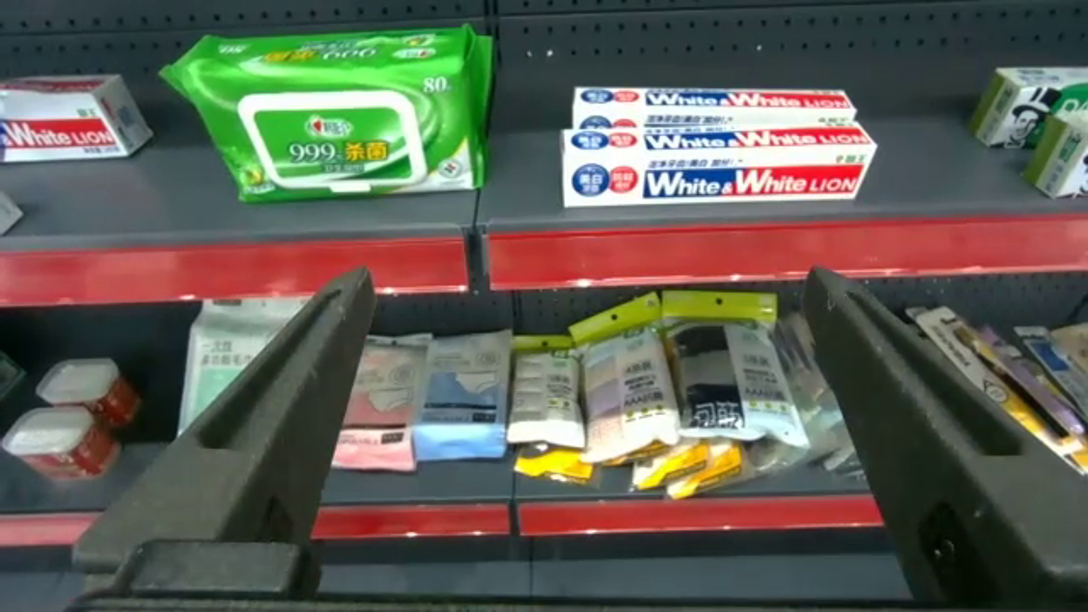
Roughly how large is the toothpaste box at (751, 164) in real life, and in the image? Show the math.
Physical size ~ 22.4 cm
Opposite edges: (563, 168), (869, 162)
Size in the image = sqrt((869 - 563)**2 + (168 - 162)**2) = 306 px
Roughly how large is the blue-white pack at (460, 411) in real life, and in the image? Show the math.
Physical size ~ 18.3 cm
Opposite edges: (458, 458), (465, 335)
Size in the image = sqrt((465 - 458)**2 + (458 - 335)**2) = 123 px
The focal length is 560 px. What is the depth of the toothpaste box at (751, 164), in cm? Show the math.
Distance from the camera = focal length * physical size / size in the image = 560 * 22.4 / 306 = 41.0 cm
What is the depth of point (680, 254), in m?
0.41
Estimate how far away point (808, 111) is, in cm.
43.0
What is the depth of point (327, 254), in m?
0.40
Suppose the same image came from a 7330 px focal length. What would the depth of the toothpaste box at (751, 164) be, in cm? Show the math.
Distance from the camera = focal length * physical size / size in the image = 7330 * 22.4 / 306 = 536.6 cm
